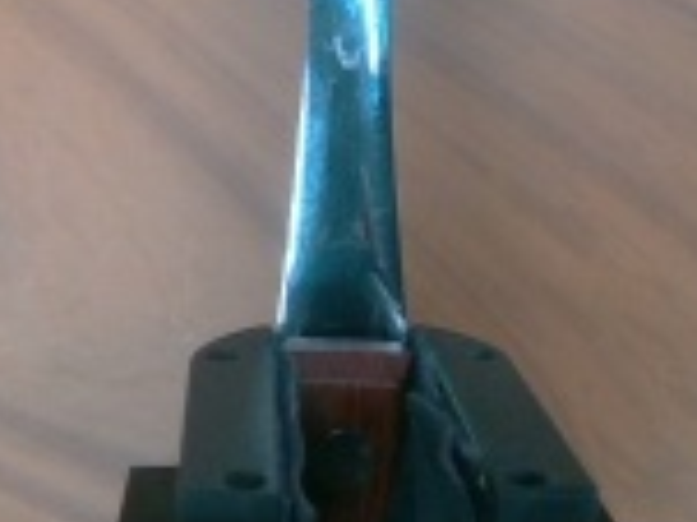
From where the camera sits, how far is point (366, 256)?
0.093m

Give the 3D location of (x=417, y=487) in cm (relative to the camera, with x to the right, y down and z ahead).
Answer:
(0.6, 2.1, 9.1)

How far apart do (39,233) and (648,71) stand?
0.255 feet

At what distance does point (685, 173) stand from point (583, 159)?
1.1 cm

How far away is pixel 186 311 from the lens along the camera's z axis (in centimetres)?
13.0

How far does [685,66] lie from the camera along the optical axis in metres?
0.120

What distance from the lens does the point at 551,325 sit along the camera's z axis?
125 millimetres

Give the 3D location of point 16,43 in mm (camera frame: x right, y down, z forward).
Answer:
(-43, -28, 128)

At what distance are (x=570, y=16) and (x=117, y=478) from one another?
8.2 centimetres

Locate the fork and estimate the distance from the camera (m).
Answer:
[339, 145], 0.092 m

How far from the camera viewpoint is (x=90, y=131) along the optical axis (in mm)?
129

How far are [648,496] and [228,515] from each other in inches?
2.75

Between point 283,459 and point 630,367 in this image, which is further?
point 630,367

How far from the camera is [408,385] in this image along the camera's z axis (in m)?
0.094

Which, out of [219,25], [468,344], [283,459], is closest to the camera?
[283,459]

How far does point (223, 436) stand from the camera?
0.263 feet

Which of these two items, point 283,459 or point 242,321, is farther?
point 242,321

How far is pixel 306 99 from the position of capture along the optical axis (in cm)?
9.3
